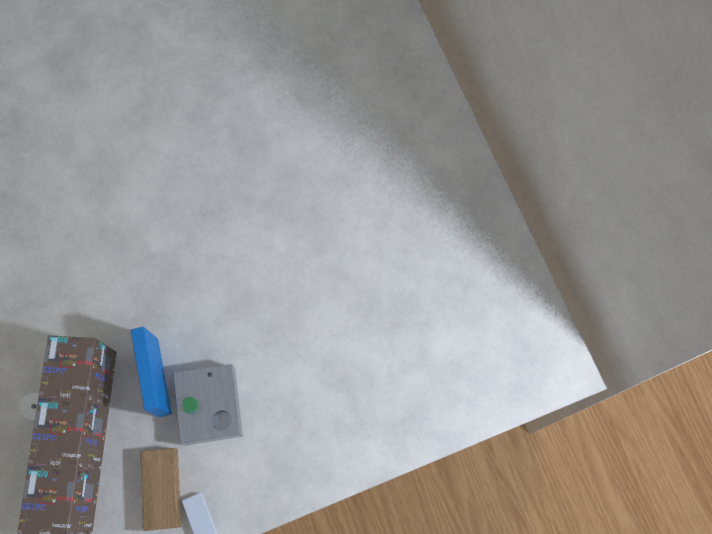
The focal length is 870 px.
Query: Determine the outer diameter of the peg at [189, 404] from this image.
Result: 2.0 cm
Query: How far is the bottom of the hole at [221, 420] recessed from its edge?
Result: 1.7 cm
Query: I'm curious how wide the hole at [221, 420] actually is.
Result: 2.5 cm
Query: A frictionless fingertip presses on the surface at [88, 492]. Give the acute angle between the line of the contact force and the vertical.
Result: 90 degrees
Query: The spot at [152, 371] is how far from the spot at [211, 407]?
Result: 8.7 cm
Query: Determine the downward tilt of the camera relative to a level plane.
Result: 74 degrees
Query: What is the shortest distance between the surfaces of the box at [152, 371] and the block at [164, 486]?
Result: 4.2 cm
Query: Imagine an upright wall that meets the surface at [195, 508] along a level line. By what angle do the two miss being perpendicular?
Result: 0 degrees
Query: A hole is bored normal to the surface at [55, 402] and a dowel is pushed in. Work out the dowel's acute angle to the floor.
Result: 90 degrees
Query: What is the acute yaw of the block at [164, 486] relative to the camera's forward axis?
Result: 4 degrees
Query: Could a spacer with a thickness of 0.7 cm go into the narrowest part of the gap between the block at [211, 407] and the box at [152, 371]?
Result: yes
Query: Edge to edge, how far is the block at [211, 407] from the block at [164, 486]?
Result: 1.0 cm
